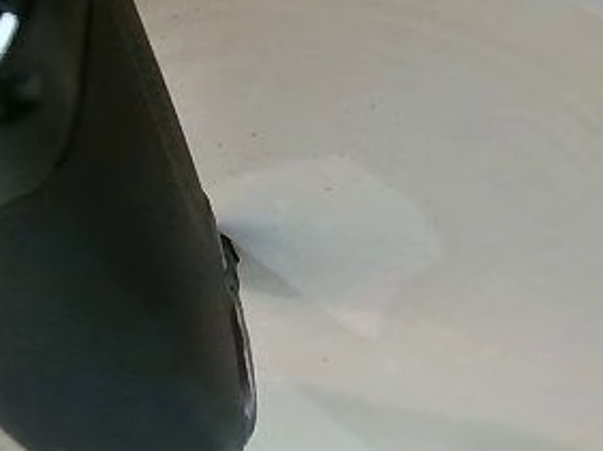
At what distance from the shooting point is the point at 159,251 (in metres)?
0.068

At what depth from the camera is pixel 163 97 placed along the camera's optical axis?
0.066 m

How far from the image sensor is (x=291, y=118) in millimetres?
113

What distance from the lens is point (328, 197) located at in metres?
0.128

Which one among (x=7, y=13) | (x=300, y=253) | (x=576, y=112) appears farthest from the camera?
(x=300, y=253)

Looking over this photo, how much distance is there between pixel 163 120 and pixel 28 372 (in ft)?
0.101

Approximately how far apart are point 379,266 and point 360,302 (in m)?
0.014

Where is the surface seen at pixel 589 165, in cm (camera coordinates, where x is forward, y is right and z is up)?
(10.8, 4.6, 1.0)

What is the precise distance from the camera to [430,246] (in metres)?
0.134

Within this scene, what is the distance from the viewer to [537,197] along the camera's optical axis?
11.9cm

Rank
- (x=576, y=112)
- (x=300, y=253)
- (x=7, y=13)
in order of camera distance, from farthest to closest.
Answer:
1. (x=300, y=253)
2. (x=576, y=112)
3. (x=7, y=13)

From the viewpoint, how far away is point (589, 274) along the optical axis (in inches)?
5.14

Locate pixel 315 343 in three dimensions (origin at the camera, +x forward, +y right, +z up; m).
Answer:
(0.162, 0.003, -0.029)

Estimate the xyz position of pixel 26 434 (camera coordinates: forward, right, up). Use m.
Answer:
(0.076, -0.033, -0.025)

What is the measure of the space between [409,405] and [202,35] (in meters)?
0.116

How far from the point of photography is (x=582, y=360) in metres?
0.147

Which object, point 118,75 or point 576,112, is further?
point 576,112

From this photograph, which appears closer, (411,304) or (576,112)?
(576,112)

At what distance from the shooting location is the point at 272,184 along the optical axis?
12.7 cm
